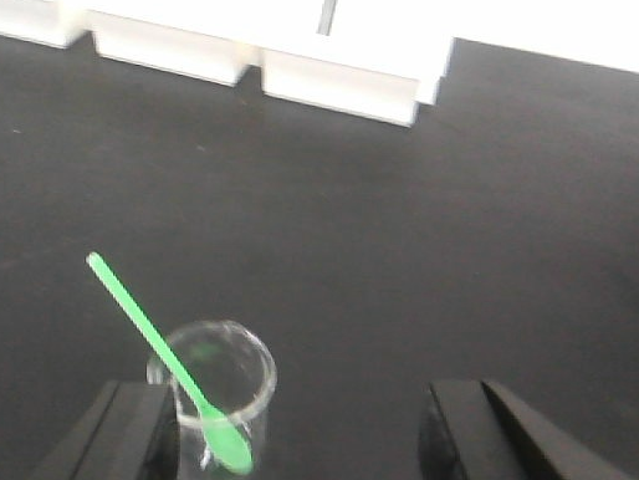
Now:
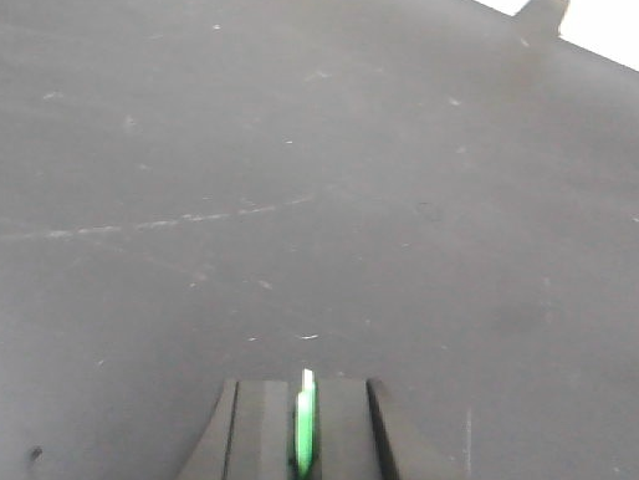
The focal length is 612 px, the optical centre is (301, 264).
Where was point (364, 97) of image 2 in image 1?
[136, 157]
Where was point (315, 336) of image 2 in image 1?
hidden
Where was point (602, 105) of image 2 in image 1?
[299, 131]
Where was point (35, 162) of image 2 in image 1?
out of view
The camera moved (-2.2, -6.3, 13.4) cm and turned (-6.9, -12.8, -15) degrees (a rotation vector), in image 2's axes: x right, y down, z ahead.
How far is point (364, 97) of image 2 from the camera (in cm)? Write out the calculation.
Match in image 1: (136, 157)
Lens distortion: small
Without the rotation = (136, 157) rotated by (6.9, 12.8, 15) degrees = (315, 62)
Shift in x = 315 - 364 = -49 px
Pixels from centre = 315 - 301 = 14 px
Depth = (focal length × move right - pixels from centre × move ahead) / shift = (612 × (-2.2) - 14 × 13.4) / (-49) = (-1346.4 - 187.6) / (-49) = -1534 / (-49) = 31.3 cm
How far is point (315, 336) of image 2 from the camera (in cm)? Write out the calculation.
Match in image 1: hidden, so can't triangulate
Estimated depth ≈ 22.5 cm
